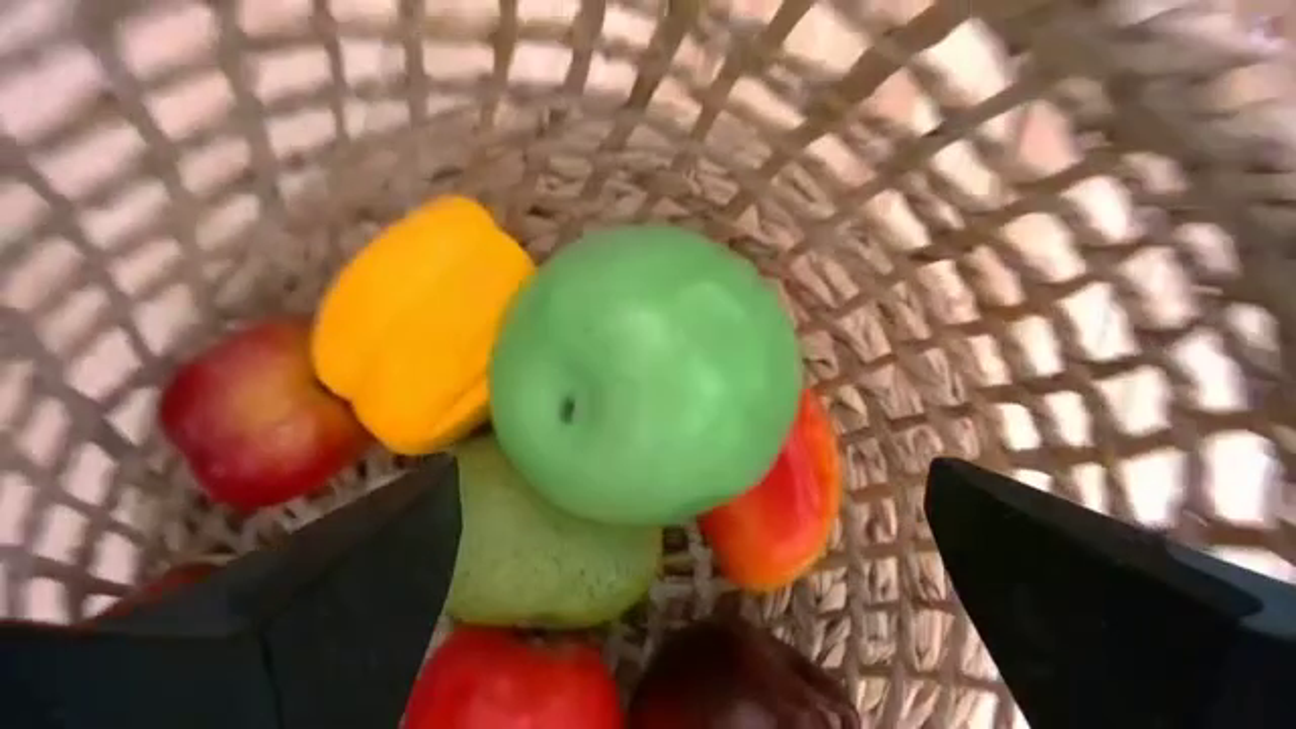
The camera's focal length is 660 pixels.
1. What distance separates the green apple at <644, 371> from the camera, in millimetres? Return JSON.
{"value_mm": 158}
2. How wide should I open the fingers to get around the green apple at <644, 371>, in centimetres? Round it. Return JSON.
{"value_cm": 8}
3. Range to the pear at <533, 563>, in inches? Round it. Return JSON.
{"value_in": 8}
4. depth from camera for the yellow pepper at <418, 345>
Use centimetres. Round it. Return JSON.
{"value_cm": 19}
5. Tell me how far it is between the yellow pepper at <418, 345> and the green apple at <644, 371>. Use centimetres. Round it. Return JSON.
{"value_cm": 8}
